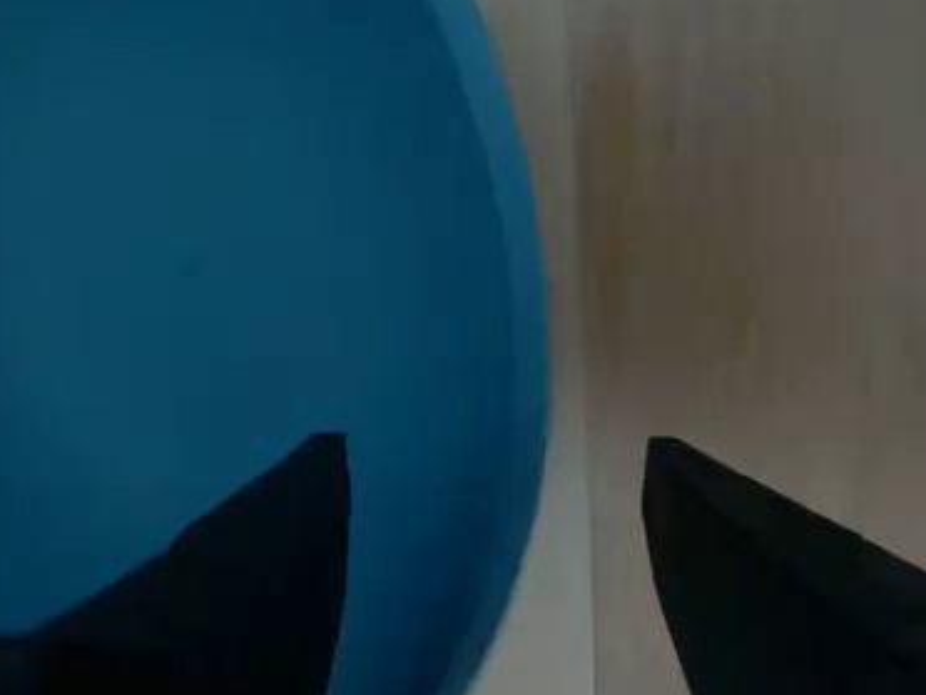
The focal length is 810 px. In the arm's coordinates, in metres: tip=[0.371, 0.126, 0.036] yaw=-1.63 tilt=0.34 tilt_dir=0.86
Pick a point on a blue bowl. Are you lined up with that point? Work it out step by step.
Blue bowl: pixel (73, 217)
Where the gripper would land: (536, 392)
Gap right in the image ~ -0.092 m
Gap up in the image ~ 0.033 m
Image right, in the arm's axes = (cos(yaw), sin(yaw)) = (cos(-1.63), sin(-1.63)) = (-0.059, -0.998)
Image up, in the arm's axes = (-sin(yaw), cos(yaw)) = (0.998, -0.059)
Move = gap right * image right + gap up * image up = -0.092 * (-0.059, -0.998) + 0.033 * (0.998, -0.059) = (0.038, 0.090) m
New position = tip + move = (0.371, 0.126) + (0.038, 0.090) = (0.409, 0.216) m
Distance to move = sqrt(0.038**2 + 0.090**2) = 0.098 m
Lined up (within 0.02 m)? 0.098 >= 0.02, so no
